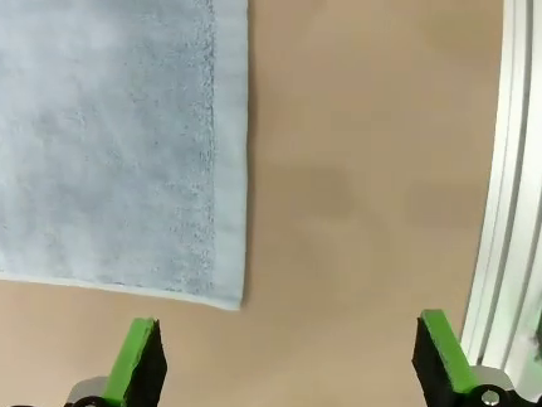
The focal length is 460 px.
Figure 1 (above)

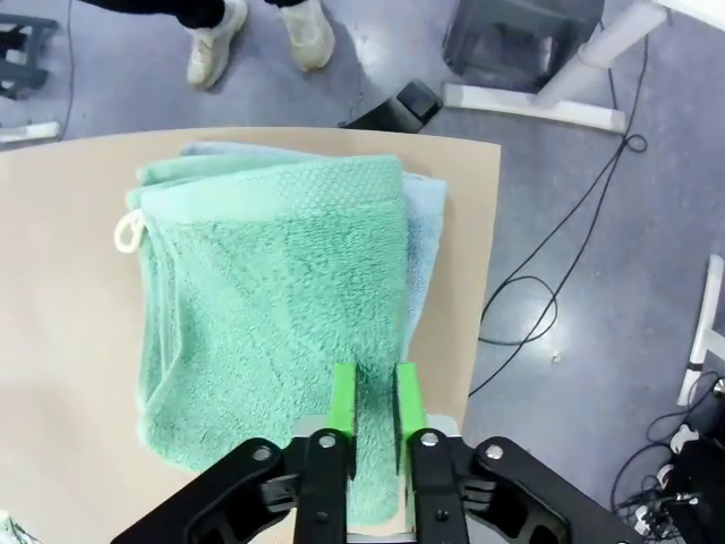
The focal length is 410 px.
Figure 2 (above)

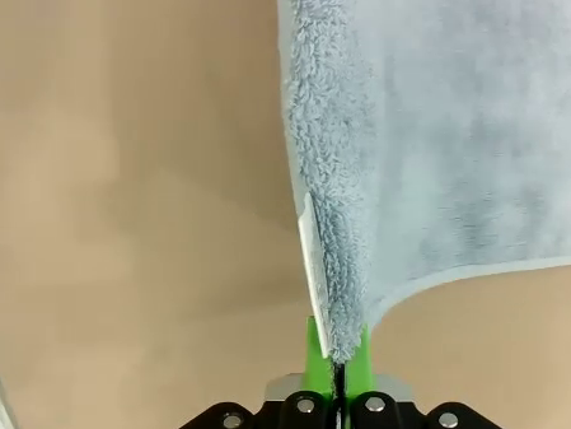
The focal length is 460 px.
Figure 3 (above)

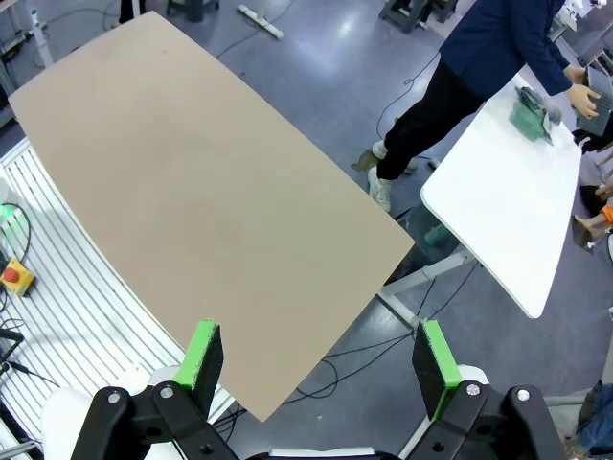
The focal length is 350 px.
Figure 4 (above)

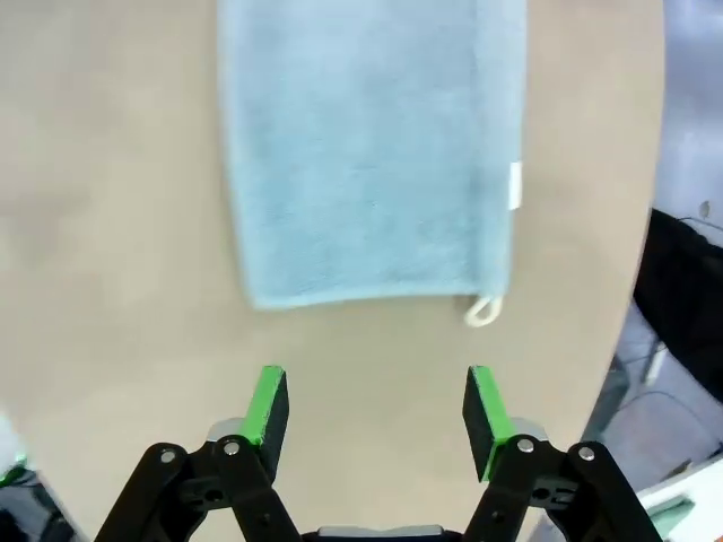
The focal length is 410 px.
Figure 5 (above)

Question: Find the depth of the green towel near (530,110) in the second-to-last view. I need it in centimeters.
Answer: I'd say 122.2 cm.

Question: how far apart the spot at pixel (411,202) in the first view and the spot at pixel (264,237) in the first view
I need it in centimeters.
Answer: Estimated: 8.6 cm.

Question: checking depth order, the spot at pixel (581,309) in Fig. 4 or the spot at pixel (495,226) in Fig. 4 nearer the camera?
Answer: Looks like the spot at pixel (495,226) in Fig. 4.

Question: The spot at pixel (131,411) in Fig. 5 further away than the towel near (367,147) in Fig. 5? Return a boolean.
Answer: true

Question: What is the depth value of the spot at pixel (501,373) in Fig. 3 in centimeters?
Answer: It's about 27.1 cm away.

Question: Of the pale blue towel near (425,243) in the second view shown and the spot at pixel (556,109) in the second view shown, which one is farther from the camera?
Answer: Probably the spot at pixel (556,109) in the second view shown.

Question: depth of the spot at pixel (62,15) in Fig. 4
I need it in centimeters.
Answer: 193.0 cm, roughly.

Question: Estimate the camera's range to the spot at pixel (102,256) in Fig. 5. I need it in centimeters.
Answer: That's 24.0 cm.

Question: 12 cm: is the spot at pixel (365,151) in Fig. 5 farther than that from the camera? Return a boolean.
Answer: true

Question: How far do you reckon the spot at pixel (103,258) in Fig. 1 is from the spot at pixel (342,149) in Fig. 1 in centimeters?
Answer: That's roughly 16.7 cm.

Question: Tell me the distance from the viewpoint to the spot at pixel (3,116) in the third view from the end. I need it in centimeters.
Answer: That's 20.2 cm.

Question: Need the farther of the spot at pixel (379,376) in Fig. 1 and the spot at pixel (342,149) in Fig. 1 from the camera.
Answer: The spot at pixel (379,376) in Fig. 1 is more distant.

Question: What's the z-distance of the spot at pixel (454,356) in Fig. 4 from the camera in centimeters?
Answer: It's about 180.7 cm away.

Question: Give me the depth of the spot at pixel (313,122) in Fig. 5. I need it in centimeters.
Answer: It's roughly 22.3 cm from the lens.

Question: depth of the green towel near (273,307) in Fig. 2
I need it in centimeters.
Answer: The camera is 16.7 cm from the green towel near (273,307) in Fig. 2.

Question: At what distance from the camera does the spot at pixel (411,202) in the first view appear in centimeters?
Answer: 24.5 cm from the camera.

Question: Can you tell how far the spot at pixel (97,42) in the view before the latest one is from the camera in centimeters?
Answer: I'd estimate 87.5 cm.

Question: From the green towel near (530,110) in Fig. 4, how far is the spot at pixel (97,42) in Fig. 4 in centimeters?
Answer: Somewhere around 170.6 cm.

